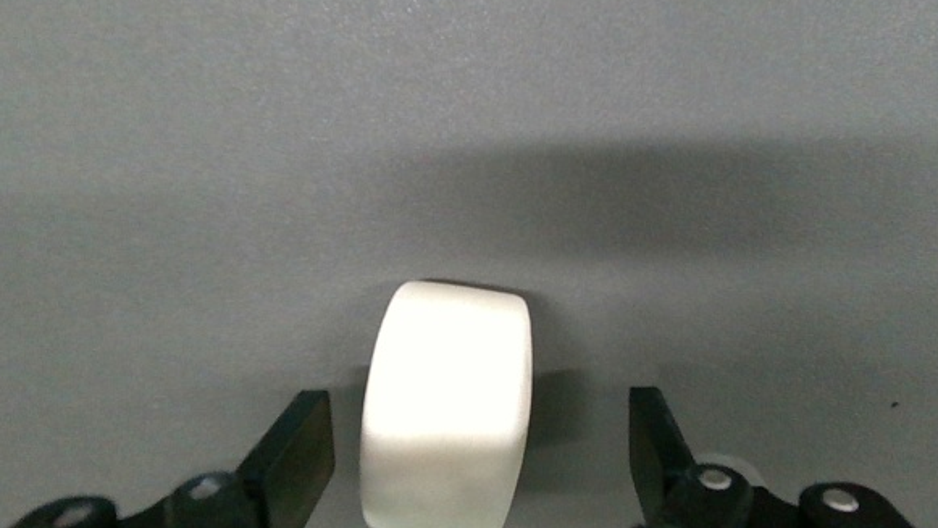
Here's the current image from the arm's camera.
What is the depth value of the small white stubby bun seen at [449, 409]?
1) 5.3 in
2) 3.3 in
3) 13.7 in
4) 8.5 in
Answer:
1) 5.3 in
What two moves in the plane perpendicular to the gripper's axis would put the TCP in line with the small white stubby bun seen at [449, 409]?
1) left by 0.2 in, down by 0.8 in
2) left by 0.2 in, up by 0.8 in
Answer:
2) left by 0.2 in, up by 0.8 in
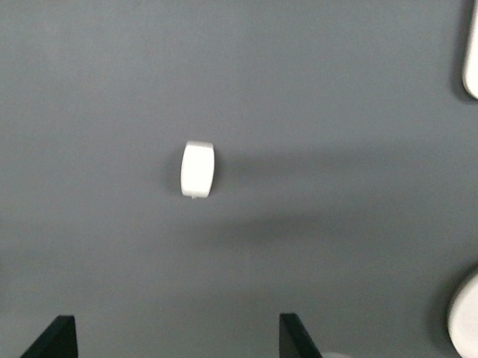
What is the depth value of the bun seen at [197, 170]?
1) 16.2 in
2) 29.7 in
Answer:
1) 16.2 in
What two moves in the plane perpendicular to the gripper's axis would put the TCP in line with the bun seen at [197, 170]?
1) right by 0.2 in, down by 3.2 in
2) right by 0.2 in, up by 3.2 in
Answer:
2) right by 0.2 in, up by 3.2 in
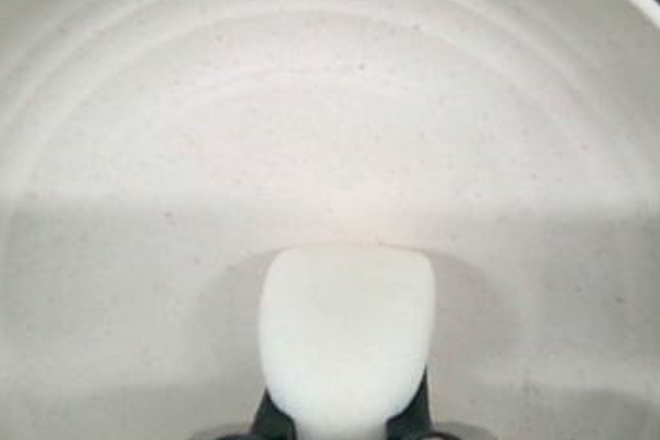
What is the depth value of the white spatula seen at [343, 343]?
1) 11.1 in
2) 5.3 in
Answer:
2) 5.3 in
